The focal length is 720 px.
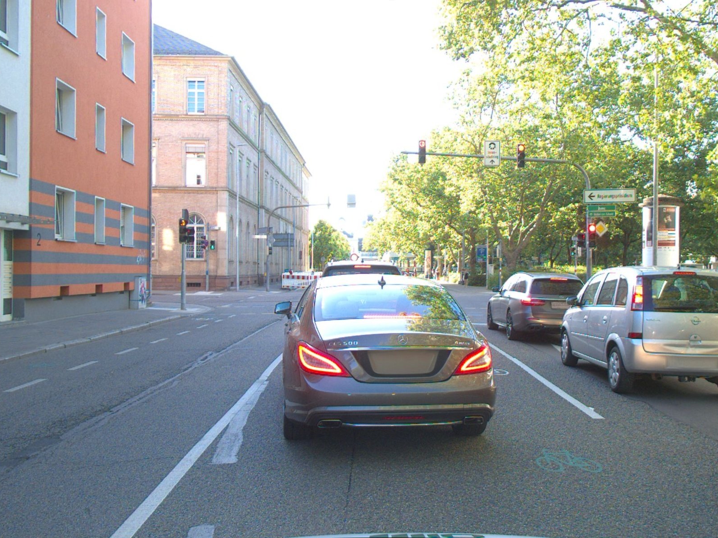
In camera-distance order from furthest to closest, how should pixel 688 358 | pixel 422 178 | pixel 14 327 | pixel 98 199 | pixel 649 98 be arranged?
pixel 422 178 > pixel 98 199 > pixel 649 98 > pixel 14 327 > pixel 688 358

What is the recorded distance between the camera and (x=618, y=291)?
9.29m

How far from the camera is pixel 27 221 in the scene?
16629mm

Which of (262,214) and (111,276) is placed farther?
(262,214)

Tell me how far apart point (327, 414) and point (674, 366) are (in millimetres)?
5155

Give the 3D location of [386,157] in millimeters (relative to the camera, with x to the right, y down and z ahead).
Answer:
(2701, -10493, 71160)

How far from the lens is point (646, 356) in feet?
28.9

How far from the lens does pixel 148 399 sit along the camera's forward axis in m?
8.76

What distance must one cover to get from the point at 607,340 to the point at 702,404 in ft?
5.41

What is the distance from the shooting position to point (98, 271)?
2254cm

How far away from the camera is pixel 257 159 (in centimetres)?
5597

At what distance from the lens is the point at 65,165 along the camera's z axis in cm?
2007

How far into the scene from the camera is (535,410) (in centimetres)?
784

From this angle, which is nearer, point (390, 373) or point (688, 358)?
point (390, 373)

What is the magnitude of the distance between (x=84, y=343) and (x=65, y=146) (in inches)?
270

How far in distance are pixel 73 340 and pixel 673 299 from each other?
38.7 ft

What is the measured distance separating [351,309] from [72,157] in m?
16.3

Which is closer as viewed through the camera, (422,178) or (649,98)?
(649,98)

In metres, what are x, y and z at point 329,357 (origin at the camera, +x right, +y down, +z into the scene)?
(-0.23, 0.66, 5.68)

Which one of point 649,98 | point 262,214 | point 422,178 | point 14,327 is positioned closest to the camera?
point 14,327

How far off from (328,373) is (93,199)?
1825cm

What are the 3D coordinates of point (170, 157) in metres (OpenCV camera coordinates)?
(-11.46, -6.50, 44.57)

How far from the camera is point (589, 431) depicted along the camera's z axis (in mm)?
6862
